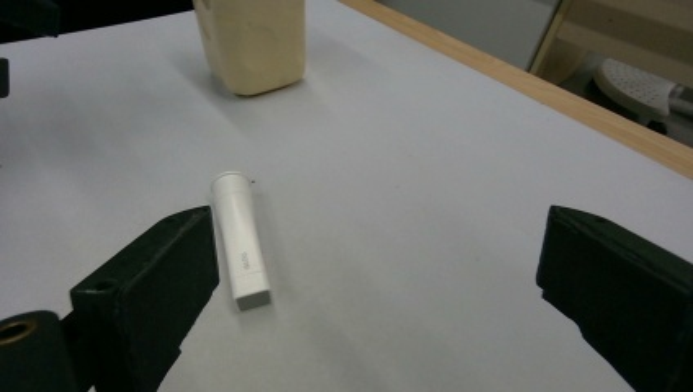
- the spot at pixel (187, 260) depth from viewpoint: 3.0 inches
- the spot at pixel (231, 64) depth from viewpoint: 12.2 inches
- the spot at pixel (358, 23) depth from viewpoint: 18.6 inches
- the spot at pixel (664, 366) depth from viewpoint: 2.5 inches
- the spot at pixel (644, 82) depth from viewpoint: 57.1 inches
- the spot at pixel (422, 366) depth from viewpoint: 7.2 inches
